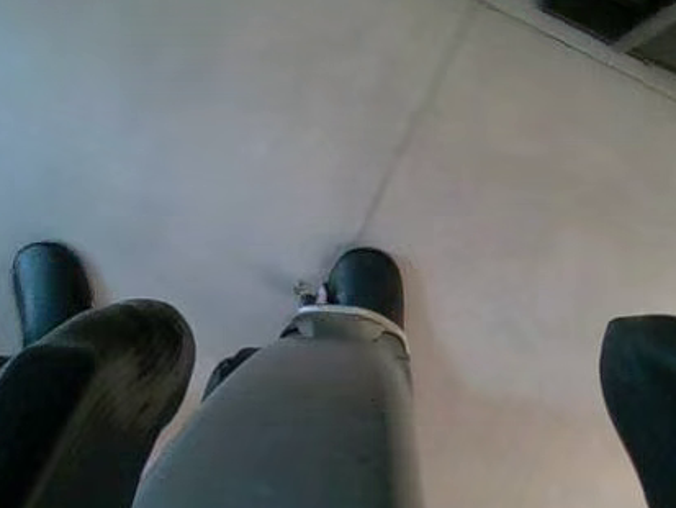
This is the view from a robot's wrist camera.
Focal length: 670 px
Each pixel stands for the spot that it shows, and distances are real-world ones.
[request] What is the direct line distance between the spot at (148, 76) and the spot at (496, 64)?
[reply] 29.7 centimeters
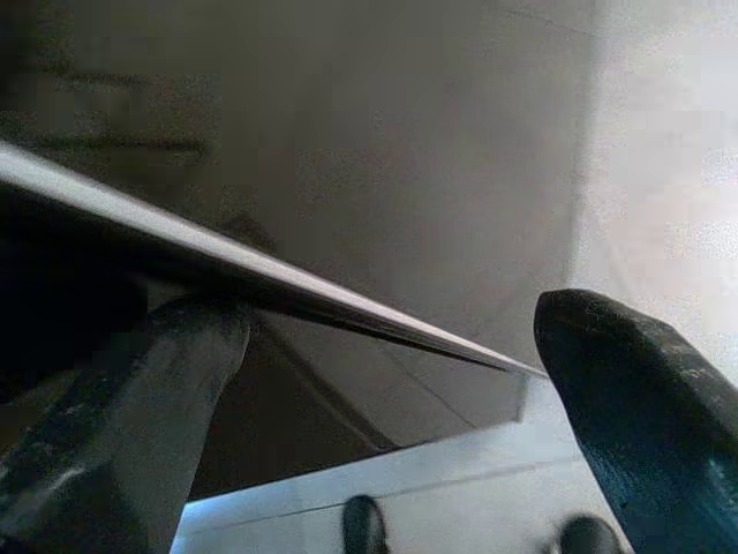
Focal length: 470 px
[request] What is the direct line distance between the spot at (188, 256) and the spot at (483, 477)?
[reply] 66.9 centimeters
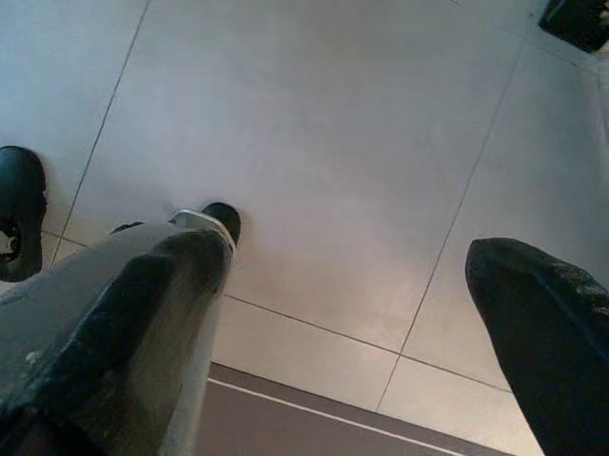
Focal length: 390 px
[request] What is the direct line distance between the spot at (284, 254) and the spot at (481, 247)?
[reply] 52.0 centimeters
